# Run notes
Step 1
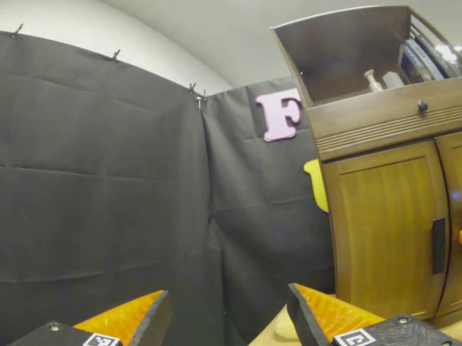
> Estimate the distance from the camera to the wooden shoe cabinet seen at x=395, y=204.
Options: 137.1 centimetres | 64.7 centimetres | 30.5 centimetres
30.5 centimetres
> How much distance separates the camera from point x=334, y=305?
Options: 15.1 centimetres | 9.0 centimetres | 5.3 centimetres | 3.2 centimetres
9.0 centimetres
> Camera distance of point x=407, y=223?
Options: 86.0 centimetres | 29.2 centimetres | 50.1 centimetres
29.2 centimetres
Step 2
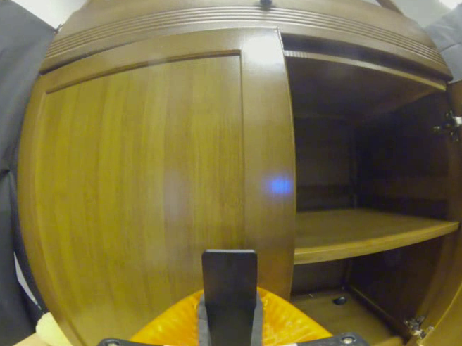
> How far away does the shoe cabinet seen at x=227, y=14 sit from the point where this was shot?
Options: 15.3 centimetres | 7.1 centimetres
15.3 centimetres
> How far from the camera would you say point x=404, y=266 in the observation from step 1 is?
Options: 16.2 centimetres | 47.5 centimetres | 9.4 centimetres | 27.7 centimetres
27.7 centimetres
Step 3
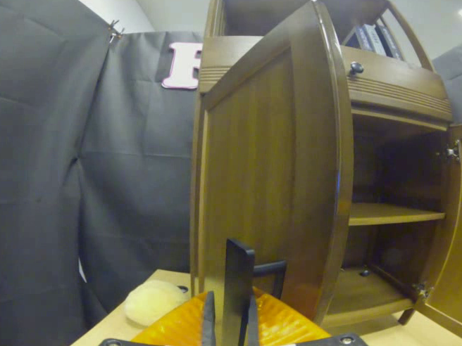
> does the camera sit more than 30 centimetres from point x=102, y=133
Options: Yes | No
No
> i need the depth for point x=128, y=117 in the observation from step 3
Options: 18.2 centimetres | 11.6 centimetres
18.2 centimetres
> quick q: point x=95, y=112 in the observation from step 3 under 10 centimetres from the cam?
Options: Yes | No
No
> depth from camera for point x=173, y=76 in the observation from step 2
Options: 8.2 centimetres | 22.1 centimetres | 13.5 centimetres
13.5 centimetres
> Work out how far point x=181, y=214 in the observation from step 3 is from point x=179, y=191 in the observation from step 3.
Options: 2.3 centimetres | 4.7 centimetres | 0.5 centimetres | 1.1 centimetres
2.3 centimetres
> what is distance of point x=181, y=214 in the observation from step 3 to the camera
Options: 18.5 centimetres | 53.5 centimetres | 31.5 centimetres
18.5 centimetres
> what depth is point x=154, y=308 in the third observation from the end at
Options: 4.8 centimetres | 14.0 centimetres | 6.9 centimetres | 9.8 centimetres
9.8 centimetres
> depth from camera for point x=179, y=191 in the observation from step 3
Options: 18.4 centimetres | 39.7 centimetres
18.4 centimetres
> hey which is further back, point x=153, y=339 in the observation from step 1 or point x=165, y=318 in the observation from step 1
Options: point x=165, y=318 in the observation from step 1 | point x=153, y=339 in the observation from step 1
point x=165, y=318 in the observation from step 1
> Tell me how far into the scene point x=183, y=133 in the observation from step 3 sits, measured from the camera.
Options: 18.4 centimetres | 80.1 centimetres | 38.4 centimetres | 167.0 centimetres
18.4 centimetres
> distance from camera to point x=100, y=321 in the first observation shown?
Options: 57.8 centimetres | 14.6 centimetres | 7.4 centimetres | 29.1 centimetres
7.4 centimetres
